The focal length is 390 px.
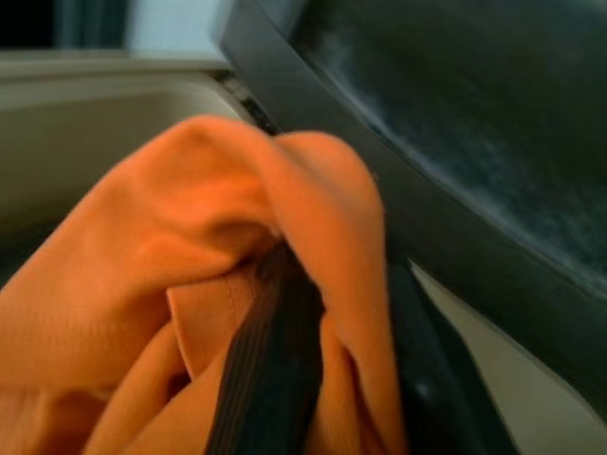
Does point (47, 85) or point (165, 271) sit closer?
point (165, 271)

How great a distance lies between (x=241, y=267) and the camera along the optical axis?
0.293 ft

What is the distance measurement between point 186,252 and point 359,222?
0.043 m

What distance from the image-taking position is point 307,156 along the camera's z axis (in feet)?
0.224

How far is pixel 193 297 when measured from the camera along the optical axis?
0.280 feet

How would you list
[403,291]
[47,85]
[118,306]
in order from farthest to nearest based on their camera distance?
[47,85], [118,306], [403,291]

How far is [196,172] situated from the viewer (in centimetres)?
8.1

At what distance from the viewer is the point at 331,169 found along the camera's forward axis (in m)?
0.067

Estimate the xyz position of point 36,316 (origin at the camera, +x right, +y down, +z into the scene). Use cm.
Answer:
(-6.2, 2.2, 8.9)

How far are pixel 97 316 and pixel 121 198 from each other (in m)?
0.028

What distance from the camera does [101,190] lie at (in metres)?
0.092

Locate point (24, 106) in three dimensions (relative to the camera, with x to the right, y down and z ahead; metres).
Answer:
(-0.151, -0.063, 0.207)

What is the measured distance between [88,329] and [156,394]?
0.073 ft

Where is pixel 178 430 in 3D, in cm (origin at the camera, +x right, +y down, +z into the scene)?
(-2.3, 3.8, 7.0)

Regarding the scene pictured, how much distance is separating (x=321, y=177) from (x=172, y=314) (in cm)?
5.5

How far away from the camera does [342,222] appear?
0.192 ft

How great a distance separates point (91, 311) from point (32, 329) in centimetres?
1.4

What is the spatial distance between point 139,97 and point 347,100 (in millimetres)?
139

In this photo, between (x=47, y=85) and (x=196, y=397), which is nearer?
(x=196, y=397)

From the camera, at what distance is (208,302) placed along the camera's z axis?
3.34 inches

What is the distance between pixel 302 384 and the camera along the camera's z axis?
0.057 meters

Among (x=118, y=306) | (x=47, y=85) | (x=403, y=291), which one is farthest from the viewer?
(x=47, y=85)
